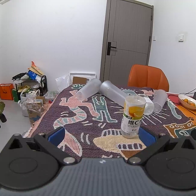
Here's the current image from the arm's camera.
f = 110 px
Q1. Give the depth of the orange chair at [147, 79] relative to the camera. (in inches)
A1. I'd say 41 inches.

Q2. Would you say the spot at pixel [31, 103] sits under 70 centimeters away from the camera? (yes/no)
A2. no

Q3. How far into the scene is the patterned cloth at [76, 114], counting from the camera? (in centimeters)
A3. 43 centimeters or so.

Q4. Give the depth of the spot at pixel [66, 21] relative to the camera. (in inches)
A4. 59 inches from the camera.

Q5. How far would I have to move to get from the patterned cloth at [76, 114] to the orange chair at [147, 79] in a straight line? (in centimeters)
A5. About 87 centimeters apart.

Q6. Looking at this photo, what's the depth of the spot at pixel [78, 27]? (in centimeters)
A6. Roughly 155 centimeters.

